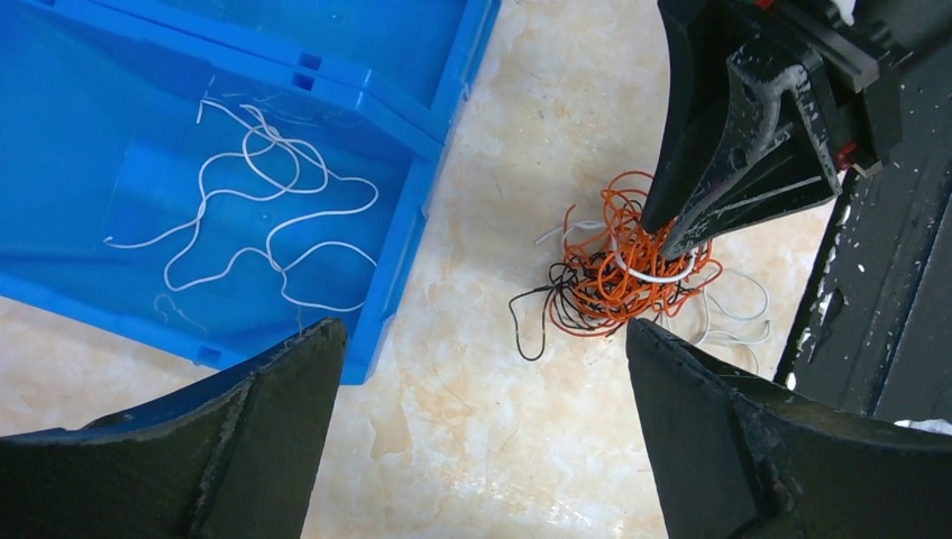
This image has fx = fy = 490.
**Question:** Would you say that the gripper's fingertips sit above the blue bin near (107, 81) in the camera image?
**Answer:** No

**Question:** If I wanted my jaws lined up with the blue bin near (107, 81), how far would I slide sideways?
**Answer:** Left: 24.4 centimeters

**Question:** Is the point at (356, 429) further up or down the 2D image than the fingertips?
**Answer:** Down

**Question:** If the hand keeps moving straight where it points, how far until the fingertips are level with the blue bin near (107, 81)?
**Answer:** About 21.0 centimeters

